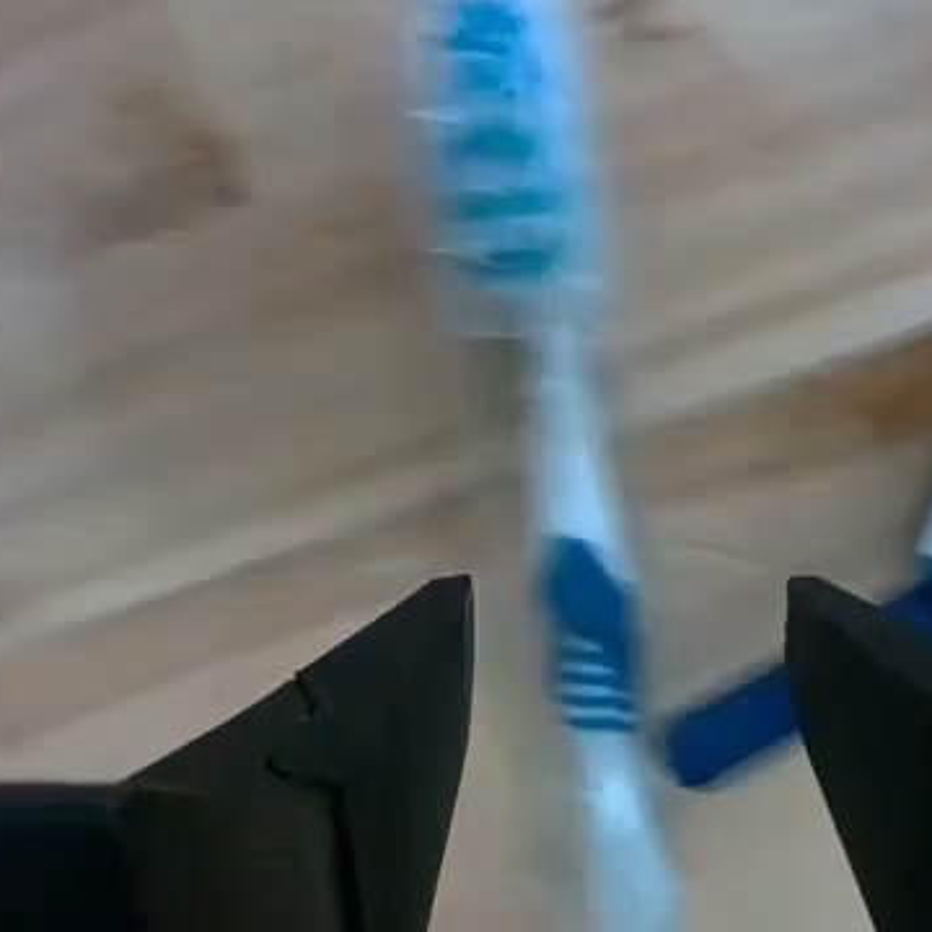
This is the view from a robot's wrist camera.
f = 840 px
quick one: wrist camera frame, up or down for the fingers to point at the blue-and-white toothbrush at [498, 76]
Up.
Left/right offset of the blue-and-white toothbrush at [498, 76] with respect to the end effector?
1.5 centimeters to the left.
